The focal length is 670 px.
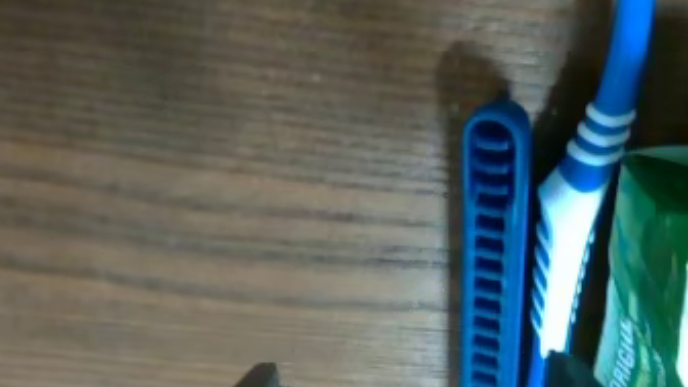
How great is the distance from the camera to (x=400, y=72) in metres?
0.117

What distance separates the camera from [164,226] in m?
0.133

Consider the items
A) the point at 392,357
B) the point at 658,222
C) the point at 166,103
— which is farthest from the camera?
the point at 392,357

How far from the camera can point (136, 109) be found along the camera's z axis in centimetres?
12.2

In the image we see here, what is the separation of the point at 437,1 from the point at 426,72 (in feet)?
0.042

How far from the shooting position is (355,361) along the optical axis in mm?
146

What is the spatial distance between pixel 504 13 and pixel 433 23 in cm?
1.2

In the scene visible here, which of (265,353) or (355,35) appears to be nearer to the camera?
(355,35)

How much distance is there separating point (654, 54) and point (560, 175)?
0.027m

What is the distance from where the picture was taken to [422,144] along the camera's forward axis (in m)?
0.123

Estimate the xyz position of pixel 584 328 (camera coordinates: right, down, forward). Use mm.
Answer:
(51, 28, 138)

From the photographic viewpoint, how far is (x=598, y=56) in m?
0.114

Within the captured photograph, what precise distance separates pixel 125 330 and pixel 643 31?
0.117 metres

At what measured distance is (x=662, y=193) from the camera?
100 mm

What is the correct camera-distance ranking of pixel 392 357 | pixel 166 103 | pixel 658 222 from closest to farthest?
pixel 658 222
pixel 166 103
pixel 392 357

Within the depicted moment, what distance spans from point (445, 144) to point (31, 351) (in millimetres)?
98

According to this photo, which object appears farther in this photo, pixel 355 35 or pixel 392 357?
pixel 392 357

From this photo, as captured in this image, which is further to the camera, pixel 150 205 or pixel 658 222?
pixel 150 205

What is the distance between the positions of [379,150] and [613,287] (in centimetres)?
5.0

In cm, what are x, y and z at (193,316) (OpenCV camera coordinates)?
(-3.1, 2.5, 14.2)

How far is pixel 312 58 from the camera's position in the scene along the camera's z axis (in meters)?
0.117

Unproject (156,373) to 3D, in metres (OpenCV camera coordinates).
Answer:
(-0.040, 0.039, 0.149)

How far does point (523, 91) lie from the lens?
0.386 feet
